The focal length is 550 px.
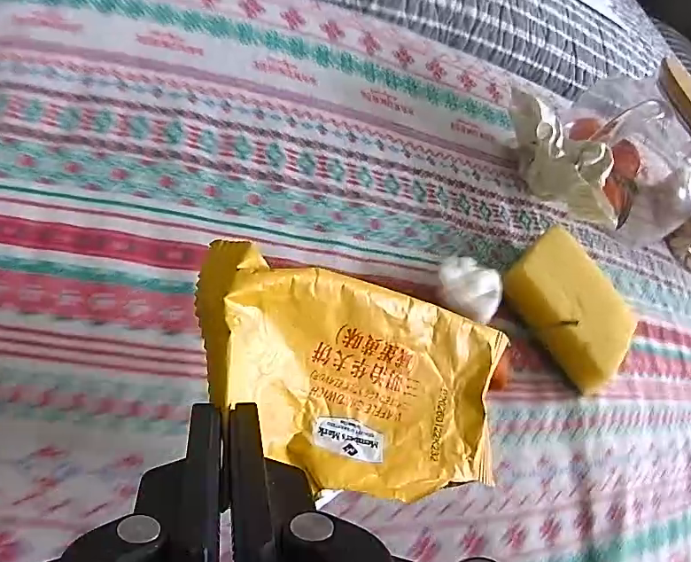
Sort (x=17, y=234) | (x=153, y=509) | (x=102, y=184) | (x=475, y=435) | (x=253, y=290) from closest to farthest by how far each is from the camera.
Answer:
1. (x=153, y=509)
2. (x=253, y=290)
3. (x=475, y=435)
4. (x=17, y=234)
5. (x=102, y=184)

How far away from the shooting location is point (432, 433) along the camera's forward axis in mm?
159

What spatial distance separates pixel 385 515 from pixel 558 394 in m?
0.14

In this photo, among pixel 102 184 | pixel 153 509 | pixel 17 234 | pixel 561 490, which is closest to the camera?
pixel 153 509

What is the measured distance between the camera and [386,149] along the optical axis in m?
0.32

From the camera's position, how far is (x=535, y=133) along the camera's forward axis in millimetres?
323

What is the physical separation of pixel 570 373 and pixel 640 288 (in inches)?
6.27

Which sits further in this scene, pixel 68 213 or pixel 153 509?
pixel 68 213

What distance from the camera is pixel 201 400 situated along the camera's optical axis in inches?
7.90

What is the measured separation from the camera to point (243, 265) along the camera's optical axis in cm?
13.4

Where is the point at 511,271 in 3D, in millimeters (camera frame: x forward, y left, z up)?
(296, -94, 5)

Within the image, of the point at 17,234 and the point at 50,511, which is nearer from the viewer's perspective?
the point at 50,511

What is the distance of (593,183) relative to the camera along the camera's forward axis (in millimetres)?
320

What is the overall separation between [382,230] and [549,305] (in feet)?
0.34

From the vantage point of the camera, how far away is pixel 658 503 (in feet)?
1.00

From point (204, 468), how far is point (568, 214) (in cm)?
36.3

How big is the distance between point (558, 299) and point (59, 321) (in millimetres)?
251

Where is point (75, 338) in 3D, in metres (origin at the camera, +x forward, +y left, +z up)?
(0.186, 0.101, -0.022)

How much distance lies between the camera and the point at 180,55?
27.7 cm

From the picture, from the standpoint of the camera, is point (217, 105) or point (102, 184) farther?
point (217, 105)

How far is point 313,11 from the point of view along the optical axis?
0.34 meters

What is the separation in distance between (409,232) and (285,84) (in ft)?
0.37

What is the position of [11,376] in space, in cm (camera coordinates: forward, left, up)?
(16.8, 11.9, -3.5)
